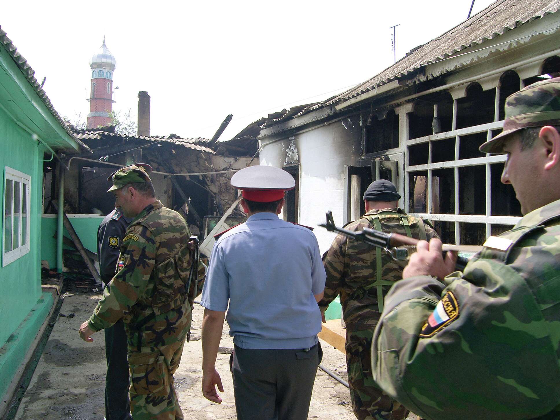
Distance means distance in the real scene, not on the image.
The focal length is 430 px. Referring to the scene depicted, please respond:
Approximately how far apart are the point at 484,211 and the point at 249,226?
5.32 meters

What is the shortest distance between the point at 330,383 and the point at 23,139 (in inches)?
198

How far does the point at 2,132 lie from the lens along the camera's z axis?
4.63 metres

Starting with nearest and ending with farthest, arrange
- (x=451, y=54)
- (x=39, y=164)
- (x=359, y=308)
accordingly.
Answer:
(x=359, y=308) → (x=451, y=54) → (x=39, y=164)

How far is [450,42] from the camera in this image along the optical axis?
5.87 meters

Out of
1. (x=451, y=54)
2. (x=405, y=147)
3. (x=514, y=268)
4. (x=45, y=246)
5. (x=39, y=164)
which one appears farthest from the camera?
(x=45, y=246)

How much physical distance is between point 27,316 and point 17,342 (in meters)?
1.28

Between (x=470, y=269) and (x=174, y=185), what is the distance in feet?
41.5

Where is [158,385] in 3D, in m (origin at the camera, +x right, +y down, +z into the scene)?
(-0.77, 1.12, 2.70)

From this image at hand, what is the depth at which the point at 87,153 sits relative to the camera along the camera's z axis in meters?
9.46

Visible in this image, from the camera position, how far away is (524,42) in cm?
360

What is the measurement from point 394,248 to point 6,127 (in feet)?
16.1

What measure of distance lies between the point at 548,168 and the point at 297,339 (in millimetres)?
1410

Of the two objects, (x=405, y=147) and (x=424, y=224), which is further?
(x=405, y=147)

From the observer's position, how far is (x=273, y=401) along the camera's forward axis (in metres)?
2.10

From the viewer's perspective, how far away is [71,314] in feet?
23.6

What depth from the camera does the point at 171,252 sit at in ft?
9.26

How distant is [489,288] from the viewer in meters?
0.93

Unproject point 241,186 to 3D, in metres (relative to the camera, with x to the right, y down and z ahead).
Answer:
(-0.20, -0.12, 2.21)

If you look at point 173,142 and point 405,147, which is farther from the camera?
point 173,142

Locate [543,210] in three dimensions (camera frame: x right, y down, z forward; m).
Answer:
(0.62, 0.00, 1.02)

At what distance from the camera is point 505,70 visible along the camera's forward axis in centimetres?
393

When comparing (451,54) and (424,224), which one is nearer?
(424,224)
